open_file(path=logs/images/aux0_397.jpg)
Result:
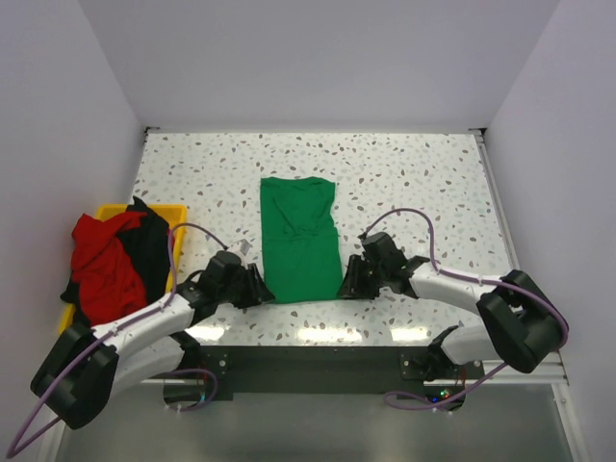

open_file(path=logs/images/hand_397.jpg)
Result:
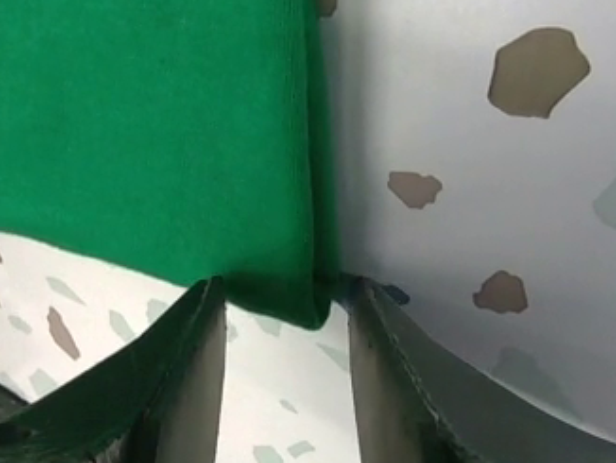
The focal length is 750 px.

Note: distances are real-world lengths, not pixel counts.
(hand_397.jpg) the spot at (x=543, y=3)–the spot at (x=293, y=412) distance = 121 millimetres
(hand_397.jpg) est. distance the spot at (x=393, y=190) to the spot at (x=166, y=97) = 46 millimetres
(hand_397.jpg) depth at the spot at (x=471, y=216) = 128 millimetres
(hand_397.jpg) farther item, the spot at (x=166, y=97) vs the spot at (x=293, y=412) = the spot at (x=293, y=412)
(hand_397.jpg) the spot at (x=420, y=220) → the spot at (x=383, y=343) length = 34 millimetres
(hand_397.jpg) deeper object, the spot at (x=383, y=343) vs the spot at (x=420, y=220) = the spot at (x=420, y=220)
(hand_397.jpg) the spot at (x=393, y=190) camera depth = 134 millimetres
